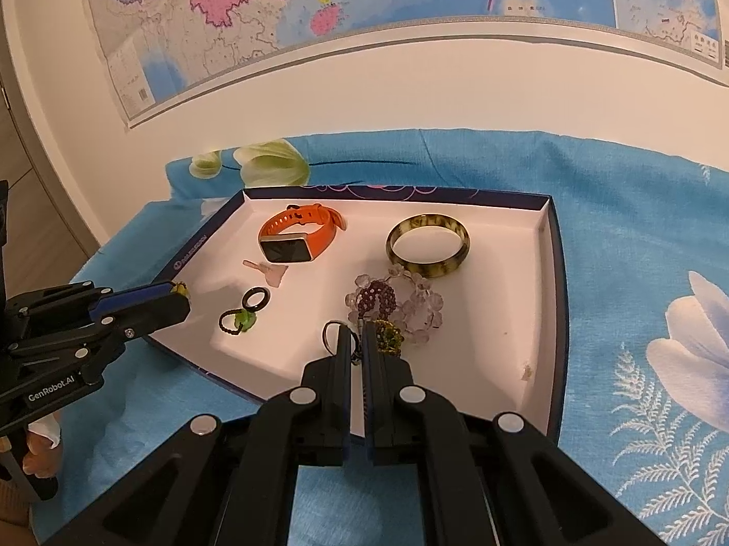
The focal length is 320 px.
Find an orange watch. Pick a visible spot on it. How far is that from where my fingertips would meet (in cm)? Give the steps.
Where the fingertips would meet: pixel (356, 343), depth: about 12.9 cm
Orange watch: pixel (280, 247), depth: about 24.4 cm
Forward = object depth - fingertip depth = 24.4 - 12.9 = 11.5 cm
Right of the fingertips: about -5.8 cm
Down from the fingertips: about -4.3 cm
Distance = sqrt(forward^2 + right^2 + down^2) = sqrt(11.5^2 + (-5.8)^2 + (-4.3)^2) = 13.6 cm
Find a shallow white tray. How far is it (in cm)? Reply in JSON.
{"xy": [496, 354], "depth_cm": 15.5}
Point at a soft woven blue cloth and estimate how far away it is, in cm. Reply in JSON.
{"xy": [625, 247], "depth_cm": 17.3}
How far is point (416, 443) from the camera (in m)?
0.07
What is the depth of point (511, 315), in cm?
17.1
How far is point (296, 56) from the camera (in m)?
0.29
